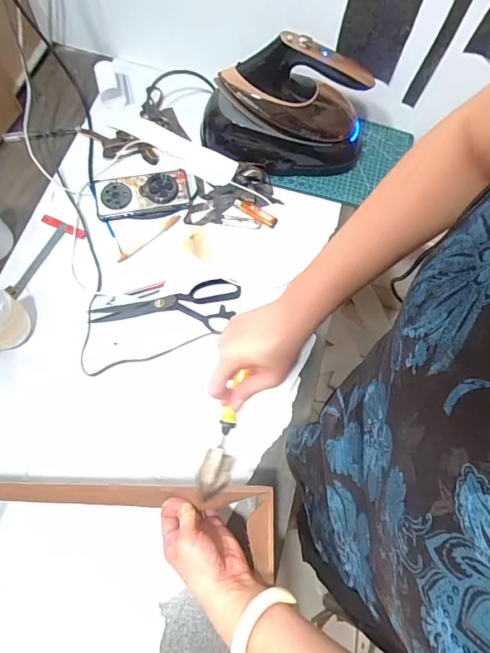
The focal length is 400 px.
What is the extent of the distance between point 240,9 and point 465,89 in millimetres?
473

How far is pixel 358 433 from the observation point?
1.133ft

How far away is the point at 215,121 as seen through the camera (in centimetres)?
79.1

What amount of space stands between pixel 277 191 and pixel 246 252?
162 mm

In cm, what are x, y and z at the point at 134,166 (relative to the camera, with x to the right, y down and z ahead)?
(-21.9, -31.9, 78.7)

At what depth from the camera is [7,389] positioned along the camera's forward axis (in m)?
0.614

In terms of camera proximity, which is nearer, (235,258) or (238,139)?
(235,258)

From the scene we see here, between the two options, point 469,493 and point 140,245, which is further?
point 140,245

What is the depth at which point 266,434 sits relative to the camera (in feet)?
1.983

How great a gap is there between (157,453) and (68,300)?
29.6 centimetres

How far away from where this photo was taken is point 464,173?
1.119 ft

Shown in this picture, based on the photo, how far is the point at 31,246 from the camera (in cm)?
72.3

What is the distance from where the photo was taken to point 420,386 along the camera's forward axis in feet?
0.694

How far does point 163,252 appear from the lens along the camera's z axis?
0.702 metres

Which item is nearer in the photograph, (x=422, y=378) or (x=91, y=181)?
(x=422, y=378)

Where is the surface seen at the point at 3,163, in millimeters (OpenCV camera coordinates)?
(-480, -325, 790)

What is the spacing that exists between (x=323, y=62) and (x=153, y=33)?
45.7 centimetres

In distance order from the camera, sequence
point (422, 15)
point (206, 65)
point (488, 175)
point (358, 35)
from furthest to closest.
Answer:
1. point (206, 65)
2. point (358, 35)
3. point (422, 15)
4. point (488, 175)

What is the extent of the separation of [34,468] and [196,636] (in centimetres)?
31.7

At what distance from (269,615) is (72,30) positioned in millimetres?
1137

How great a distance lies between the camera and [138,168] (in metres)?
0.781

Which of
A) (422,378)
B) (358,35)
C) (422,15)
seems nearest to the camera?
(422,378)

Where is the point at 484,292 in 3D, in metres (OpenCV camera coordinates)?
(0.112, -0.016, 0.186)
